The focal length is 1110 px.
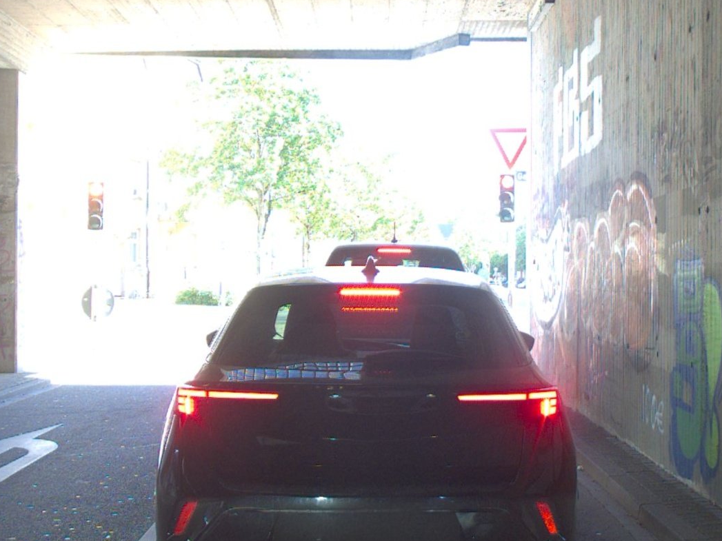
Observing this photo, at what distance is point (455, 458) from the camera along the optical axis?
13.9 feet

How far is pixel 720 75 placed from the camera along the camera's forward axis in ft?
23.2

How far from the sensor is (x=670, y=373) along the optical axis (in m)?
8.34

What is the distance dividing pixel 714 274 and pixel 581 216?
473 cm

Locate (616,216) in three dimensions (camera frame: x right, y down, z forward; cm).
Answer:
(235, -48, 1014)

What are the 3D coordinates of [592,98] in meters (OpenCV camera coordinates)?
(2.37, -1.69, 11.35)

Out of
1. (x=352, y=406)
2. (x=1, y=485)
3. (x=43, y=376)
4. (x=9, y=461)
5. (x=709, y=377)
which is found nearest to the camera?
(x=352, y=406)

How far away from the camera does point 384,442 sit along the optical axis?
14.2 feet

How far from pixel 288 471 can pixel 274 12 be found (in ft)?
37.7

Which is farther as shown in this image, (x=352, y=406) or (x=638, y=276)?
(x=638, y=276)

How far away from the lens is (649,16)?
8.95 meters

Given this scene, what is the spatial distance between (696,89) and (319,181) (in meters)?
52.5

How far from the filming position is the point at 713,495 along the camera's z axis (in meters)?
7.11

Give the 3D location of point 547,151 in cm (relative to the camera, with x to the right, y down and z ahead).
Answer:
(244, -148, 1440)

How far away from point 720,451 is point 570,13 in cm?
678

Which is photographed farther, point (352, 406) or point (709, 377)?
point (709, 377)

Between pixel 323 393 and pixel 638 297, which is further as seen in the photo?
pixel 638 297

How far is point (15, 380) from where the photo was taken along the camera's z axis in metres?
14.6

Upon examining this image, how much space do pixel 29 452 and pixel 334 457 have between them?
598 cm

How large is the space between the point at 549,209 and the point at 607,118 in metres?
3.65

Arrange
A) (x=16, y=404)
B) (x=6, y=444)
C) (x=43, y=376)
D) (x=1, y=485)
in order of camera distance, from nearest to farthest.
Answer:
1. (x=1, y=485)
2. (x=6, y=444)
3. (x=16, y=404)
4. (x=43, y=376)

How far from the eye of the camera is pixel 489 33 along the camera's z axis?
16513 mm

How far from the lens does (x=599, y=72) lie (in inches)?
430
